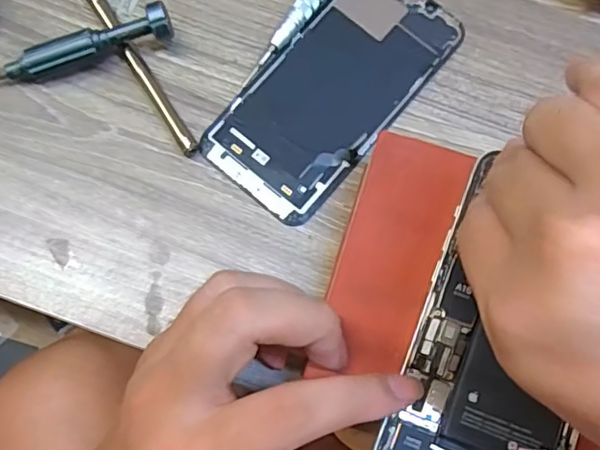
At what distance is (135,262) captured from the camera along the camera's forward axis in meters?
0.275

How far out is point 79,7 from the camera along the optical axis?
308mm

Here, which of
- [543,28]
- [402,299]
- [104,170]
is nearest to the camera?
[402,299]

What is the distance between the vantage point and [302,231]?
28.3 cm

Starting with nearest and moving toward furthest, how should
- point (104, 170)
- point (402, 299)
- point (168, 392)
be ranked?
1. point (168, 392)
2. point (402, 299)
3. point (104, 170)

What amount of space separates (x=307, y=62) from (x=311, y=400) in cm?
18.4

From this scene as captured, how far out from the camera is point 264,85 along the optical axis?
0.299 meters

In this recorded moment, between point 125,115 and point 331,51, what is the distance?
0.111 m

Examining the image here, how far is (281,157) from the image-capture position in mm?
290

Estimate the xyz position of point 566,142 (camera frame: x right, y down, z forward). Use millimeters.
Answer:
(74, -22, 162)

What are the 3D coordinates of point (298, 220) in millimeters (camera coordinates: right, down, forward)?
(-1, -1, 283)

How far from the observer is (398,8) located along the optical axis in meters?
0.313

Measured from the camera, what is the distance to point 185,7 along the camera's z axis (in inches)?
12.17

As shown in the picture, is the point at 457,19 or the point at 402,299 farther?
the point at 457,19

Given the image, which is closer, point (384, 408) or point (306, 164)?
point (384, 408)

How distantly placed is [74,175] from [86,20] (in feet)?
0.284

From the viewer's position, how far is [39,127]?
0.951 feet

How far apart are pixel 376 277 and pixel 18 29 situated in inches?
8.94

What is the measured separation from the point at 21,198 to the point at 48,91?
5.7 cm

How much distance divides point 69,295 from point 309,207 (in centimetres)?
12.3

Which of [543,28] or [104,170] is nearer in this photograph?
[104,170]

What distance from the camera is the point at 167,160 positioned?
0.289m

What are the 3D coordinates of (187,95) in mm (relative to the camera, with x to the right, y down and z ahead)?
(-58, -64, 298)
